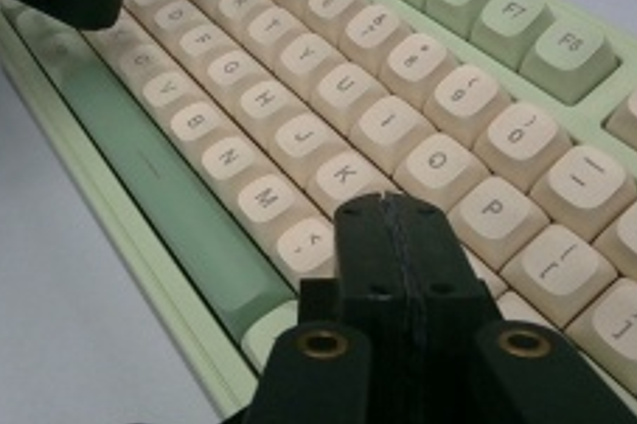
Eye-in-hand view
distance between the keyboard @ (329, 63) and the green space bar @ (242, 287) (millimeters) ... 72
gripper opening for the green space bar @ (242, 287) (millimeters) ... 17
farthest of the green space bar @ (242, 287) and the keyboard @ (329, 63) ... keyboard
